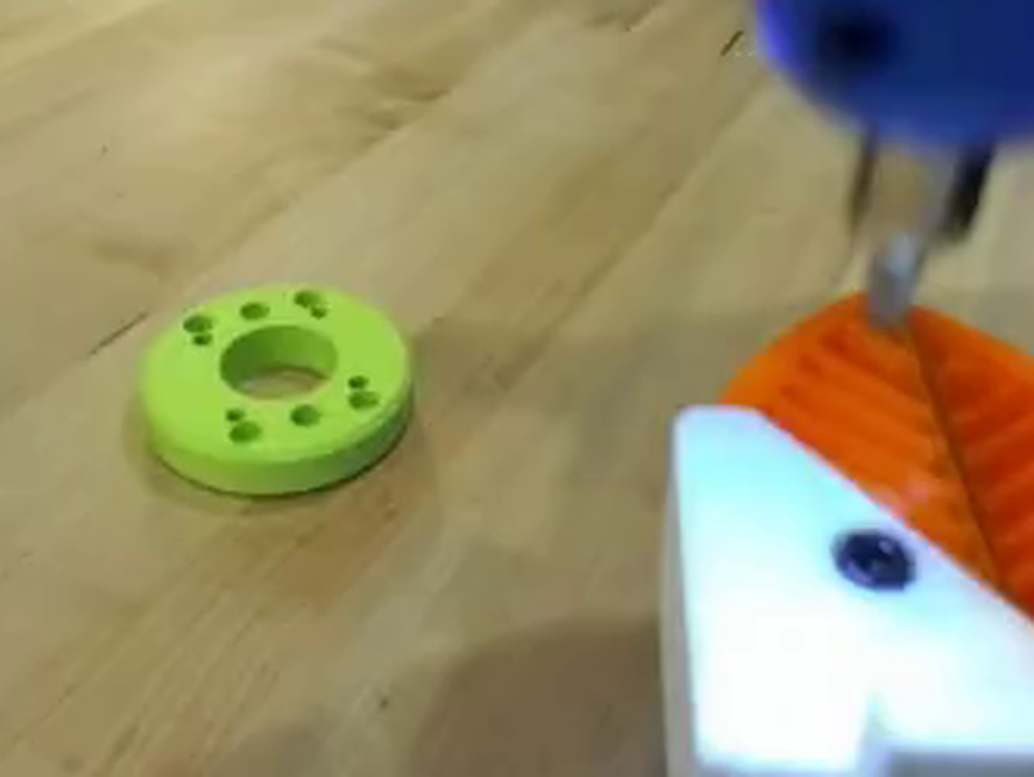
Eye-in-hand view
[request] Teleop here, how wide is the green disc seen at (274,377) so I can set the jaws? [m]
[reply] 0.085 m
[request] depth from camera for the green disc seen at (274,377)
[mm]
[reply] 397 mm
